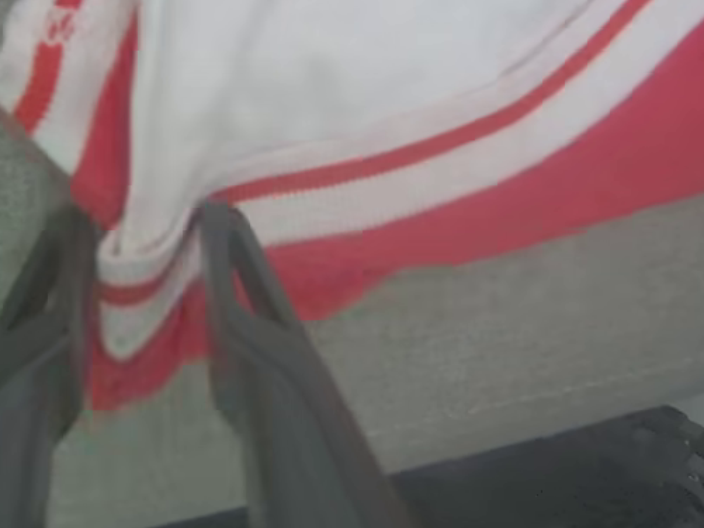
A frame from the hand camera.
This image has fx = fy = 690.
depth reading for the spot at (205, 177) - 4.2 inches.
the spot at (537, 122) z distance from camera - 5.5 inches.
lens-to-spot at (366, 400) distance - 6.0 inches.
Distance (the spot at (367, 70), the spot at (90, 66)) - 1.9 inches.
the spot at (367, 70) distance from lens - 4.8 inches.
